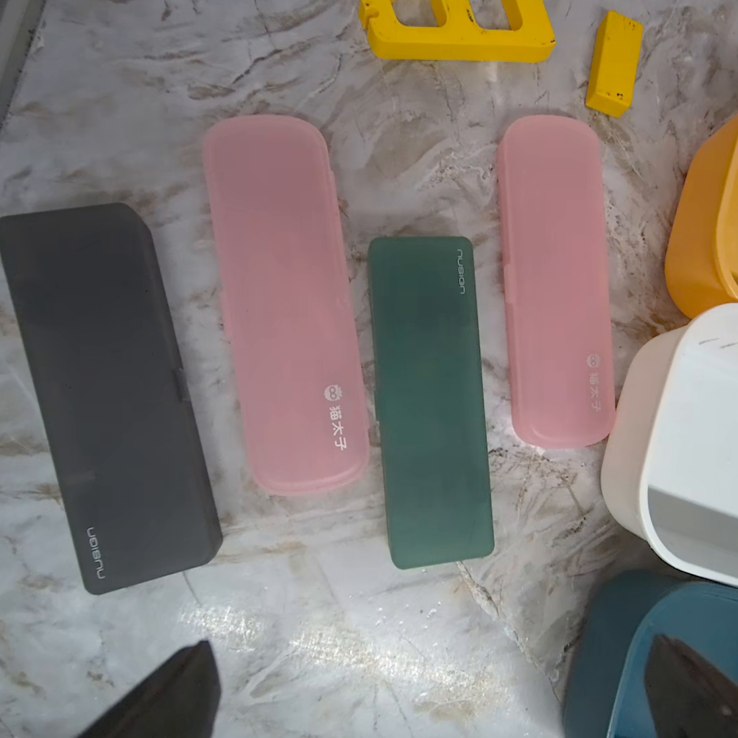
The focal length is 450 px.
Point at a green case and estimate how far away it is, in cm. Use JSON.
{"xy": [419, 268], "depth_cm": 28.3}
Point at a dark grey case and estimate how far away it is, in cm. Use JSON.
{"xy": [79, 257], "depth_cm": 24.1}
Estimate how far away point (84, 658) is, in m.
0.263
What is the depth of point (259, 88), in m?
0.286
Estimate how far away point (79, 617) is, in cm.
26.3
